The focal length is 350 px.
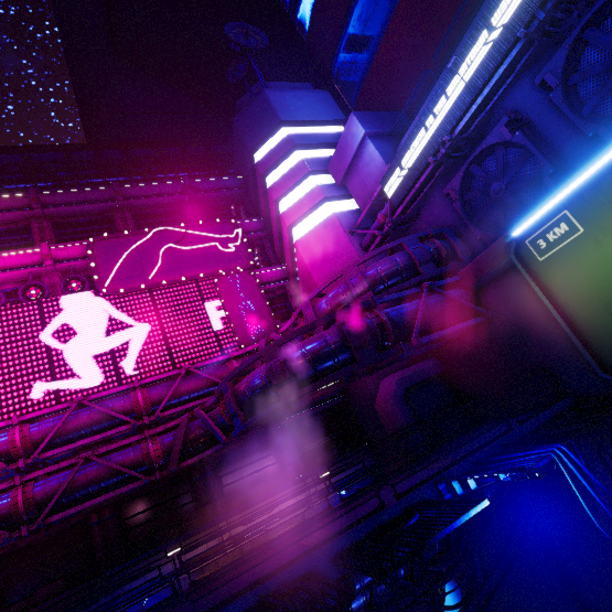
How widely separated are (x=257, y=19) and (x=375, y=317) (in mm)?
45688

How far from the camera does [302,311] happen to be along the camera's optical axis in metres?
17.6

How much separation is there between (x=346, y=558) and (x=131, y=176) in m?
37.4

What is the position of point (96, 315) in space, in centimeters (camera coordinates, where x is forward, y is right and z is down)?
(1977, -1194, 59)

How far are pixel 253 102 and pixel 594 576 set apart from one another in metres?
33.7

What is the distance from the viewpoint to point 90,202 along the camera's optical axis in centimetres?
2478

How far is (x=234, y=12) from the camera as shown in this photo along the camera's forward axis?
4163cm

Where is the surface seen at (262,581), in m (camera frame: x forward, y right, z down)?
(7.21, -0.91, 5.85)

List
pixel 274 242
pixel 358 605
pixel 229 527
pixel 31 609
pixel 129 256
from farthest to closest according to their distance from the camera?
pixel 274 242 > pixel 129 256 > pixel 31 609 > pixel 358 605 > pixel 229 527

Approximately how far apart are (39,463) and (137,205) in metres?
18.2

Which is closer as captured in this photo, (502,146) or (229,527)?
(229,527)

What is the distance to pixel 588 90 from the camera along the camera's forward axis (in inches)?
496

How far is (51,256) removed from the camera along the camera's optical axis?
847 inches

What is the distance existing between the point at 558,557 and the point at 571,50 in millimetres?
19049

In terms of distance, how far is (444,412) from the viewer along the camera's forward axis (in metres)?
15.0

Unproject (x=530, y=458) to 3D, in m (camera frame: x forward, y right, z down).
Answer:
(8.64, 5.50, 3.74)

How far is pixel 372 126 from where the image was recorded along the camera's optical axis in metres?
21.3

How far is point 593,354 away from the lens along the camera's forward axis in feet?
36.6

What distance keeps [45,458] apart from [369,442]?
55.8 feet

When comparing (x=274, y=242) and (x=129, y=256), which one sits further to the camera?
(x=274, y=242)

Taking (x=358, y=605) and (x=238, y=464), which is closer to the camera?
(x=358, y=605)

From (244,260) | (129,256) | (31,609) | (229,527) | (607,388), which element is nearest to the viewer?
(229,527)

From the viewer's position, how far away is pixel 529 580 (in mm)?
13799
